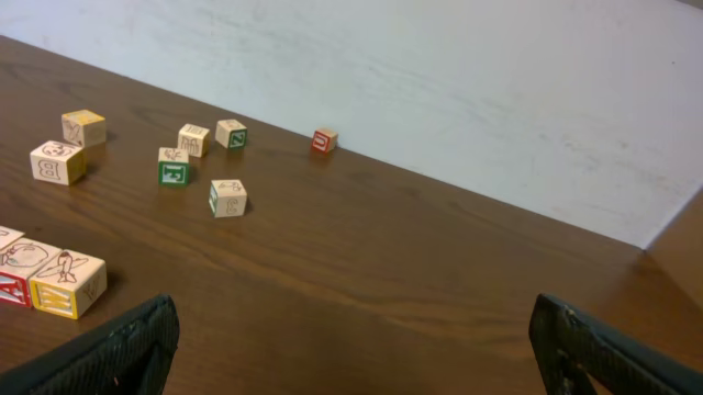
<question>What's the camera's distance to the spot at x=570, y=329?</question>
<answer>It's 0.079 meters away.</answer>
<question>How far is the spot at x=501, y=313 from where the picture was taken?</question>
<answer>0.379 meters from the camera.</answer>
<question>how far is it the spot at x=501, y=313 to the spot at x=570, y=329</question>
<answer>0.334 meters</answer>
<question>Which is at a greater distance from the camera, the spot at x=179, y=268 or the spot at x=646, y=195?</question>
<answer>The spot at x=646, y=195 is the farther one.</answer>
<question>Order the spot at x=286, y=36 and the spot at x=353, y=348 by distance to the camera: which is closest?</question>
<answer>The spot at x=353, y=348, I think.</answer>
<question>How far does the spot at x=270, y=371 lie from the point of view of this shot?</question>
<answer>0.251 meters.</answer>
